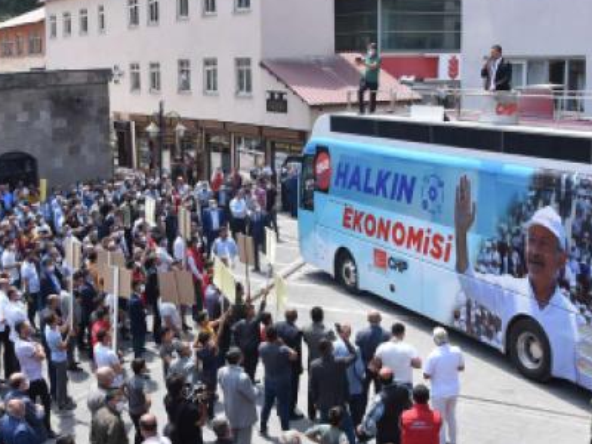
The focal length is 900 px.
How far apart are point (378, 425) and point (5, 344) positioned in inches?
246

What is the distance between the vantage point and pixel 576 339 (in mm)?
12355

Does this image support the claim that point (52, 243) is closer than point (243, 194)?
Yes

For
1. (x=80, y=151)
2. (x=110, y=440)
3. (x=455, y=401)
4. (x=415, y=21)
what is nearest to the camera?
(x=110, y=440)

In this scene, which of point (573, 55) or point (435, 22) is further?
point (435, 22)

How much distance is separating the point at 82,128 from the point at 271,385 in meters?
20.8

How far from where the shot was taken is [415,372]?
46.8 feet

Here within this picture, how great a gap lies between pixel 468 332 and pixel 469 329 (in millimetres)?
90

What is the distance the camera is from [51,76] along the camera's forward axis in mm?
29293

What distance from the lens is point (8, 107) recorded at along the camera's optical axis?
28.6 m

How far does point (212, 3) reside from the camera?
115 feet

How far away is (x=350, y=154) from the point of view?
1767 cm

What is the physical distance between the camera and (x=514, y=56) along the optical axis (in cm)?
2160

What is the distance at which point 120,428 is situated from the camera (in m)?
9.04

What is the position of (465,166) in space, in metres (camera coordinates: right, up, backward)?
(2.65, 0.87, -14.29)

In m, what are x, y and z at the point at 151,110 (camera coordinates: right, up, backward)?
(-6.69, 5.18, -41.34)

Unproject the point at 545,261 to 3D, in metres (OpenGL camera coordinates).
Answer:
(3.44, -0.54, -12.68)

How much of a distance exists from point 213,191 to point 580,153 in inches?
569

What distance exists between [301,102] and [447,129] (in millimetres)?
16299

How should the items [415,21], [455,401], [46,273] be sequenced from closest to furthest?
[455,401] < [46,273] < [415,21]

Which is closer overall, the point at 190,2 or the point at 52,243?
the point at 52,243

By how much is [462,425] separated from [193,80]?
27210 mm

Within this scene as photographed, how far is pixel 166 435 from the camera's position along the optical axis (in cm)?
969
